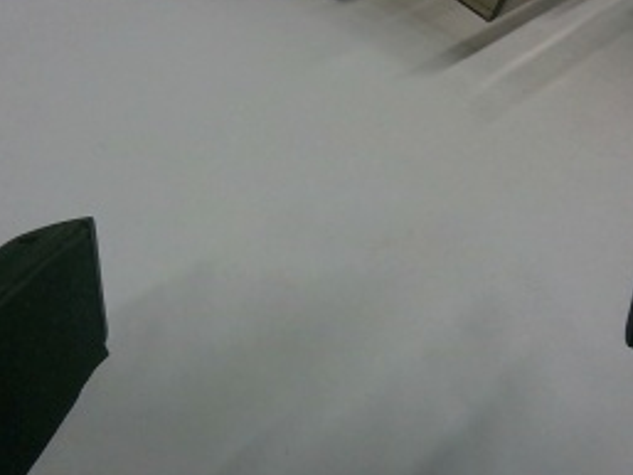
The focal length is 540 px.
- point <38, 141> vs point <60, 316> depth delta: 11.1 centimetres.
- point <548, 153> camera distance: 21.0 centimetres.
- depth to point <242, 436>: 13.3 centimetres.
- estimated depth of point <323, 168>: 19.3 centimetres.
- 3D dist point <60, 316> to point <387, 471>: 8.9 centimetres.
